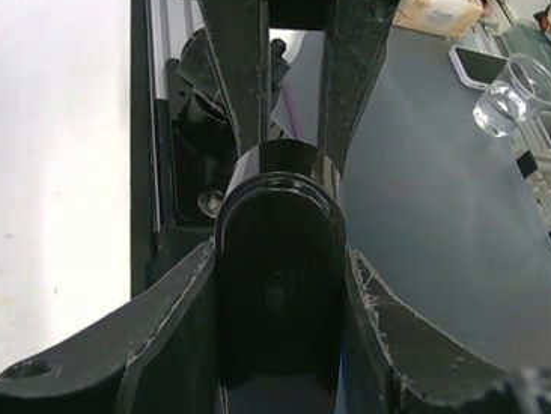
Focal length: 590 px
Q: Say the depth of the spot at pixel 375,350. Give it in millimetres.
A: The spot at pixel 375,350 is at a depth of 83 millimetres.
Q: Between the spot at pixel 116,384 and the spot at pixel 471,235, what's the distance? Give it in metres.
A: Taking depth into account, the spot at pixel 116,384 and the spot at pixel 471,235 are 0.672 metres apart.
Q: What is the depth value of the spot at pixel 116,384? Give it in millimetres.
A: The z-distance from the camera to the spot at pixel 116,384 is 67 millimetres.
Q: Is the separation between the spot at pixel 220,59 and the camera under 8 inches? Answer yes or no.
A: yes
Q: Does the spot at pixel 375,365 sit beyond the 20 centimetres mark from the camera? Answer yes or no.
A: no
